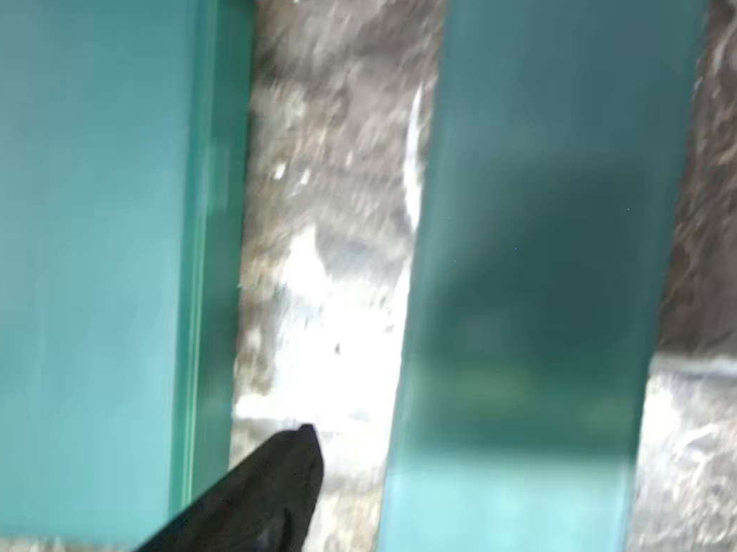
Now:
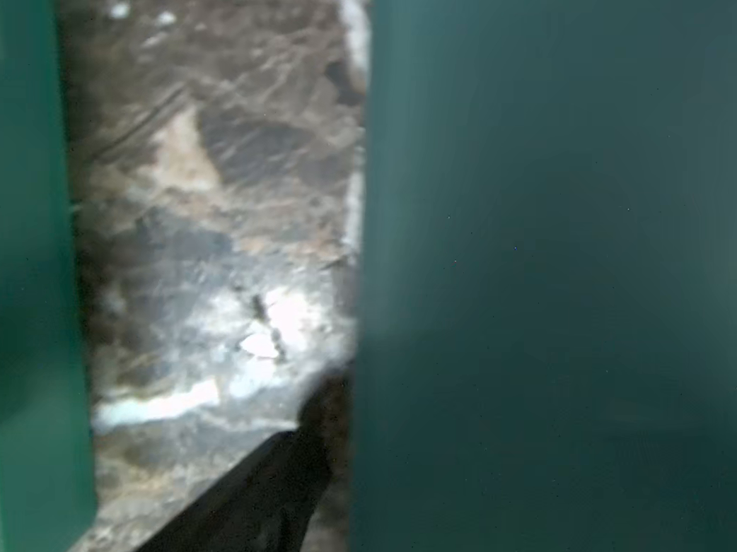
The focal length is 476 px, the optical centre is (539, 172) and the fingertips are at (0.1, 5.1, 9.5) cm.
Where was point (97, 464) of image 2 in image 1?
[232, 438]
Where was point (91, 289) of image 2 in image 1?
[242, 332]
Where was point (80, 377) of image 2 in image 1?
[230, 383]
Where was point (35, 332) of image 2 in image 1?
[214, 355]
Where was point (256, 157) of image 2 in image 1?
[347, 261]
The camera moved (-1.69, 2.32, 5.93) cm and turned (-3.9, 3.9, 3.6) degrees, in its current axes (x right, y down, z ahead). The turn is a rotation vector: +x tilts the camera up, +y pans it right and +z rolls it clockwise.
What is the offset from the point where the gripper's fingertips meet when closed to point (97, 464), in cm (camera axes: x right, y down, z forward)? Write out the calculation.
In image 1: (232, 438)
Lens distortion: small
Corrected for the turn = (232, 438) rotated by (3.9, -3.9, -3.6) degrees = (213, 428)
Shift in x = 213 - 97 = 116 px
Pixels from centre = 213 - 539 = -326 px
Depth = (focal length * move right - pixels from centre * move ahead) / shift = (476 * (-1.69) - (-326) * 5.93) / 116 = (-804.44 - (-1933.18)) / 116 = 1128.74 / 116 = 9.7 cm
Right of the camera: about -9.1 cm
Down from the camera: about 5.6 cm
From the fingertips = (right, down, depth) - fingertips = (-9.1, 5.6, 9.7) - (0.1, 5.1, 9.5) = (-9.2, 0.5, 0.2) cm
Between the fingers? no
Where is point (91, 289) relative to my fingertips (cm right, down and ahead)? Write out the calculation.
In image 1: (242, 332)
Lens distortion: small
Corrected for the turn = (242, 332) rotated by (3.9, -3.9, -3.6) degrees = (212, 323)
Shift in x = 212 - 91 = 121 px
Pixels from centre = 212 - 539 = -327 px
Depth = (focal length * move right - pixels from centre * move ahead) / shift = (476 * (-1.69) - (-327) * 5.93) / 121 = (-804.44 - (-1939.11)) / 121 = 1134.67 / 121 = 9.4 cm
Right of the camera: about -8.9 cm
Down from the camera: about 2.1 cm
From the fingertips = (right, down, depth) - fingertips = (-8.9, 2.1, 9.4) - (0.1, 5.1, 9.5) = (-9.0, -3.0, -0.1) cm
Between the fingers? no
